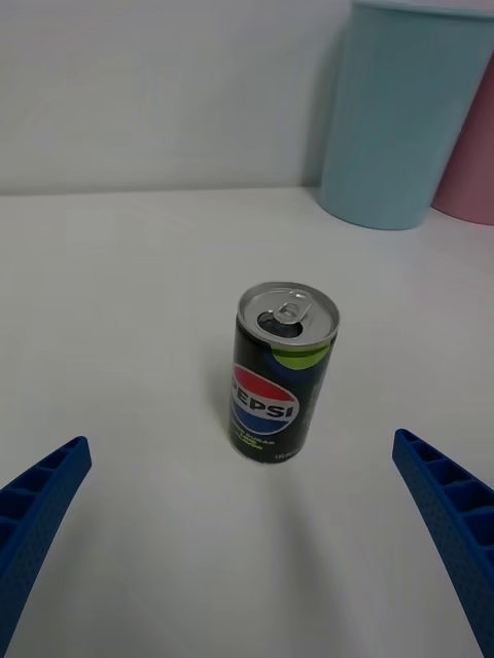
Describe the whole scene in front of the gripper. A small dark Pepsi can stands upright on a plain white surface, between two blue gripper fingers at the edges of the view. Behind it at the upper right are a light teal container and part of a pink one. A pale wall runs along the back.
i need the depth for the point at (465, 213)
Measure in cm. Around 55.2 centimetres.
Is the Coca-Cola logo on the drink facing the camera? No, the logo says Pepsi.
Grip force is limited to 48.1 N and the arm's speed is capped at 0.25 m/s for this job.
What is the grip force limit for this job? The grip force limit is 48.1 N.
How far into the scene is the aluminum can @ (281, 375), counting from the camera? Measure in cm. Around 19.9 centimetres.
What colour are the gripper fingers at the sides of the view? The gripper fingers are blue.
